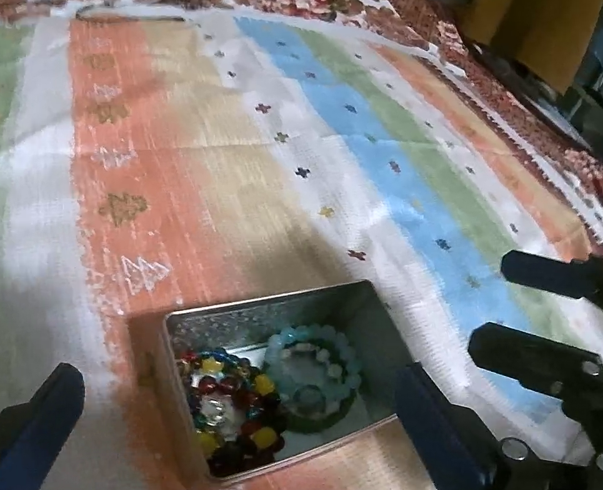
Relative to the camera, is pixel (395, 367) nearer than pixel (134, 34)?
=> yes
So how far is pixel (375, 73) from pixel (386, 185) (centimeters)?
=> 38.0
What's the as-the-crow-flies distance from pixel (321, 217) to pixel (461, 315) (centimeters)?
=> 17.4
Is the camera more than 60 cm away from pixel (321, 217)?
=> no
